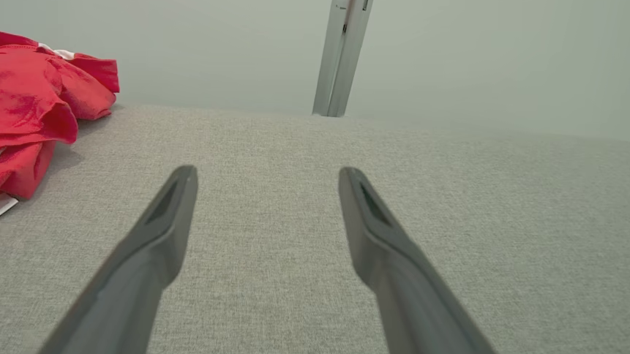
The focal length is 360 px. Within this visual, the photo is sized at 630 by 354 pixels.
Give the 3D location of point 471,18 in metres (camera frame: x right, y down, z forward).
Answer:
(0.311, -0.318, 0.742)

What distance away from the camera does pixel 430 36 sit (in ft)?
2.46

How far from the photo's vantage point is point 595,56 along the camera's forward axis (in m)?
0.84

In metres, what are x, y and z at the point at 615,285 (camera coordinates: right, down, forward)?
(0.227, 0.082, 0.302)

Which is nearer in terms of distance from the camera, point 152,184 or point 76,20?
point 152,184

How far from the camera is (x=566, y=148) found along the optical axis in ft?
1.72

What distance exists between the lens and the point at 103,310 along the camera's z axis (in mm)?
59

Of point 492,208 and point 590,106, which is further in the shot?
point 590,106

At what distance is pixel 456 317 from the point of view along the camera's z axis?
2.71 inches

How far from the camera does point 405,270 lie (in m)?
0.08

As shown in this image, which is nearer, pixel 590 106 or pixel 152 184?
pixel 152 184

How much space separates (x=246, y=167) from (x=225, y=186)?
38 mm

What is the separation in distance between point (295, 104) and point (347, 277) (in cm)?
58.1

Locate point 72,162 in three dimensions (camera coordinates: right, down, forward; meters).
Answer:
(-0.223, -0.013, 0.298)

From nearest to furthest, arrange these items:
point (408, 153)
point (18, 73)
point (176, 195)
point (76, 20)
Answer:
point (176, 195)
point (18, 73)
point (408, 153)
point (76, 20)

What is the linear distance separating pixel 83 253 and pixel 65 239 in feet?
0.07

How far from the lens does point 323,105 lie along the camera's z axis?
2.617 feet

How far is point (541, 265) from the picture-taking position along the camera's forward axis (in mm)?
302

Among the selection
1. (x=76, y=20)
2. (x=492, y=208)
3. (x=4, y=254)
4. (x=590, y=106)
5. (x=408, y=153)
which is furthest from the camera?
(x=590, y=106)

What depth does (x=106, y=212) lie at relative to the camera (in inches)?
10.12

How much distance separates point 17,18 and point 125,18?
0.695 ft

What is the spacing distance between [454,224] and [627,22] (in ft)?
2.65

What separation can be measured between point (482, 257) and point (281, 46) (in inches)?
21.96
